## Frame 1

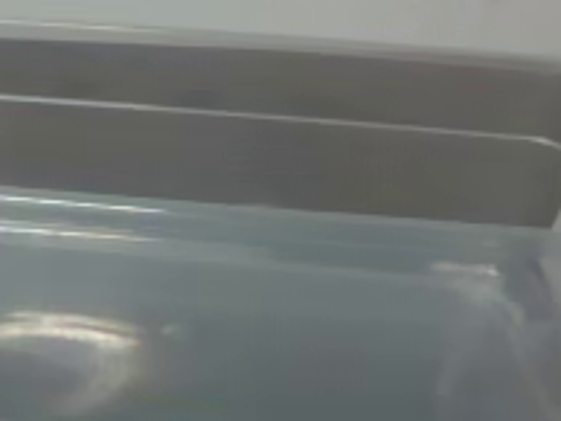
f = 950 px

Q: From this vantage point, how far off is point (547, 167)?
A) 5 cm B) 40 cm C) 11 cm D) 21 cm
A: B)
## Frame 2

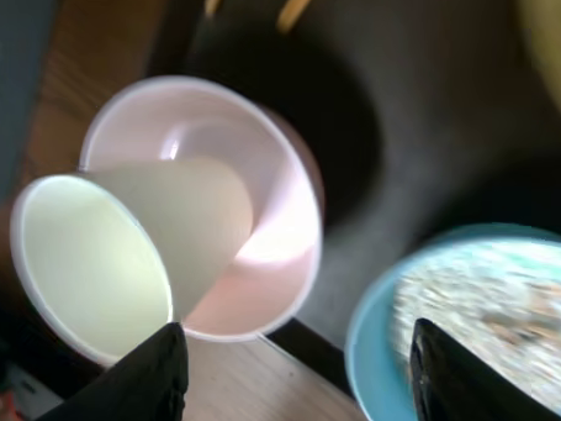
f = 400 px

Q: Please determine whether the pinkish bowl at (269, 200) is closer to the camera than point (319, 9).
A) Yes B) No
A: B)
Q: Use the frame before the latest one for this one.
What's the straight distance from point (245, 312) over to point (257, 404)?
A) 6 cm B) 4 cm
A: B)
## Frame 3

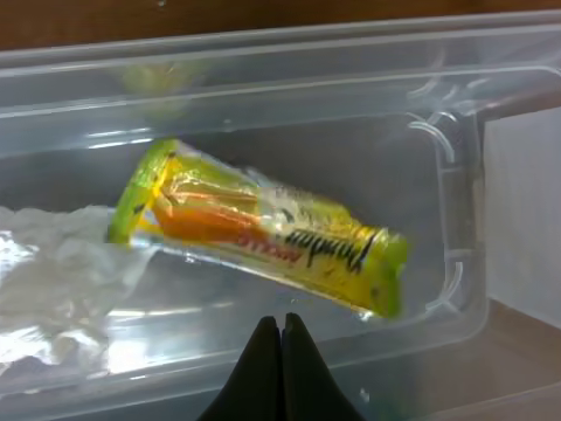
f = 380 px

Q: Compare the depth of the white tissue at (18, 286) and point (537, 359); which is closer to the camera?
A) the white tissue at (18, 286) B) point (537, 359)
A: A)
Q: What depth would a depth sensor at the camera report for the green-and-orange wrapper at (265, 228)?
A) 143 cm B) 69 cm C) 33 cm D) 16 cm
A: D)
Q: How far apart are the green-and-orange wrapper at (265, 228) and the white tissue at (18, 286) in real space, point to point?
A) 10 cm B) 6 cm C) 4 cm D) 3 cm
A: A)
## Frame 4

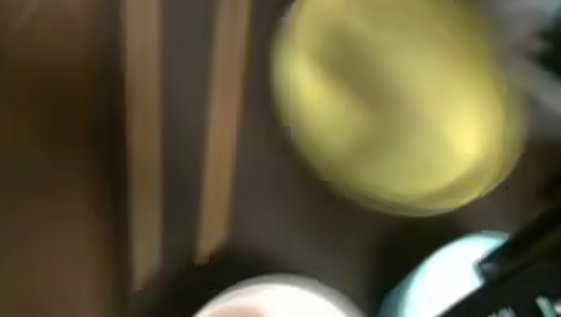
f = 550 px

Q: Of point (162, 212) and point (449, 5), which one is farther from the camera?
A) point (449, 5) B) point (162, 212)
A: A)
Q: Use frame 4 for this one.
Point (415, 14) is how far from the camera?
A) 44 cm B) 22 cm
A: A)
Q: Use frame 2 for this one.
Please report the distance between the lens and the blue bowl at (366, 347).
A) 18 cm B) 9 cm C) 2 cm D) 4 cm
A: A)
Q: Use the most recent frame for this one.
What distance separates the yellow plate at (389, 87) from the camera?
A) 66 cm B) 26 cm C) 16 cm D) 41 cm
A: D)
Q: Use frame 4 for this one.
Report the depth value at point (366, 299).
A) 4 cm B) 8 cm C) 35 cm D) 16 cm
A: C)
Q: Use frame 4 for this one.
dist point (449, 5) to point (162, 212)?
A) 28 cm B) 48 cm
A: A)
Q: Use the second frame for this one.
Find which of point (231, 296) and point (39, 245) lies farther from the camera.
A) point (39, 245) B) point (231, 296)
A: B)
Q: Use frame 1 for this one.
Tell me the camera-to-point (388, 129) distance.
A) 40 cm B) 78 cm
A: A)
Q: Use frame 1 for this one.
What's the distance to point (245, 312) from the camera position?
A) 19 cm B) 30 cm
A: B)
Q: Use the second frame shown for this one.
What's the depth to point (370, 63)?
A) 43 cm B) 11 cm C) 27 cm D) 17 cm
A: D)
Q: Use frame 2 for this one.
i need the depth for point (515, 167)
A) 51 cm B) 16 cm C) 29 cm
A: B)
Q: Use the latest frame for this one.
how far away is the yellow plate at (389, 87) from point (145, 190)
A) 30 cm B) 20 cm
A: B)
